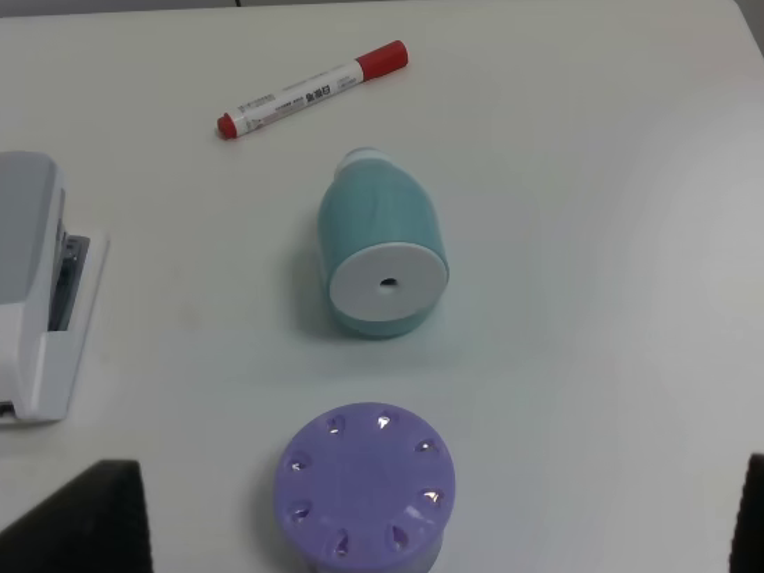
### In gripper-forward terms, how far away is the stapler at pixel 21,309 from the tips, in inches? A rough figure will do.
11 in.

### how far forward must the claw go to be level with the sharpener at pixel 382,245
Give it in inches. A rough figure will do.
11 in.

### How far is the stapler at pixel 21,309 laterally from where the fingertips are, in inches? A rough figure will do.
Left by 8 in.

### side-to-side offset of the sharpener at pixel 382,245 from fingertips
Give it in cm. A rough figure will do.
Left by 2 cm.

